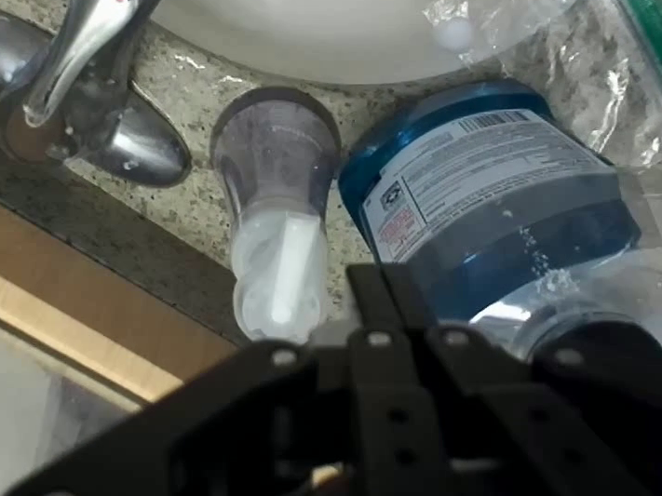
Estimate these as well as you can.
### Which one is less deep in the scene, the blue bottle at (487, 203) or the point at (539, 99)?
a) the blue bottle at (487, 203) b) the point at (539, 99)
a

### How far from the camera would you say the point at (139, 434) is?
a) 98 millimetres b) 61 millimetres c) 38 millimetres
a

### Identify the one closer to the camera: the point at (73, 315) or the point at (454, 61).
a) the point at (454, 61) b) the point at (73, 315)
b

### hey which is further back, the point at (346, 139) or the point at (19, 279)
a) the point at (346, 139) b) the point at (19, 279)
a

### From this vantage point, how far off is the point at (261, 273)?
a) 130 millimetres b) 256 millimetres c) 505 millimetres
b

